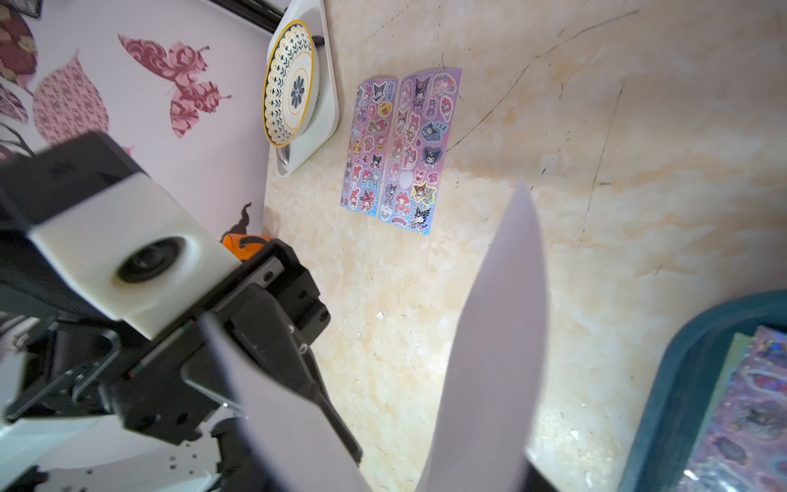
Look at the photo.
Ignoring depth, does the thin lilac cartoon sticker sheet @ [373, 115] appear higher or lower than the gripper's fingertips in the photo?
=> higher
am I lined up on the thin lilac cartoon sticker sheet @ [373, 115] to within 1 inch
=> no
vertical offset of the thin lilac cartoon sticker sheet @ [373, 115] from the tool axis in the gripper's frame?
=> 5.8 cm up
